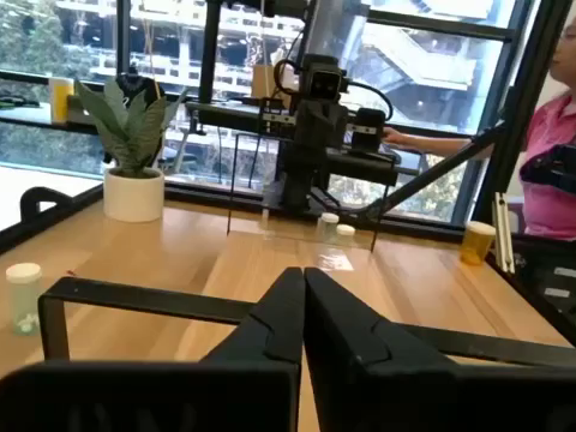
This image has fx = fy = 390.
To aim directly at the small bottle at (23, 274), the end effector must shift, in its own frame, down.
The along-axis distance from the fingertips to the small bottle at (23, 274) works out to 20 centimeters.
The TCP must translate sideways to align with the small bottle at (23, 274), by 23 centimeters to the left.
